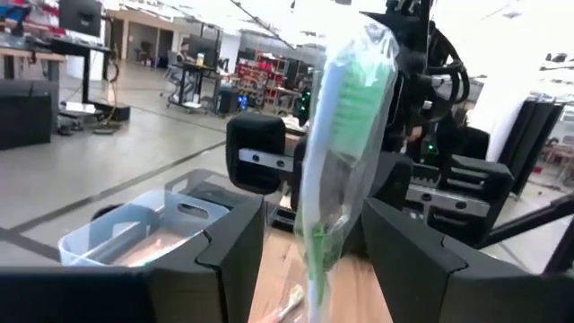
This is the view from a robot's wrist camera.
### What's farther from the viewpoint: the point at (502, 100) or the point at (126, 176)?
The point at (502, 100)

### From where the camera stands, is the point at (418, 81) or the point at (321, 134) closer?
The point at (321, 134)

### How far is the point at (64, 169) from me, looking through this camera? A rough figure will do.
2.5 m

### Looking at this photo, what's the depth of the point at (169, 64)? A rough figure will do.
5.3 m

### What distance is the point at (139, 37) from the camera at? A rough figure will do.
5.2 m

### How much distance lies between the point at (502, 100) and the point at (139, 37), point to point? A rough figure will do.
6.3 m

